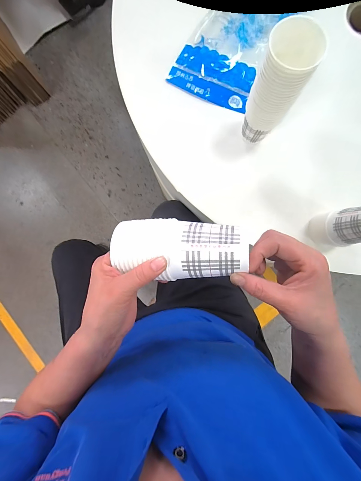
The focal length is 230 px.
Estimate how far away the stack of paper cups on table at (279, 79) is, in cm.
37.5
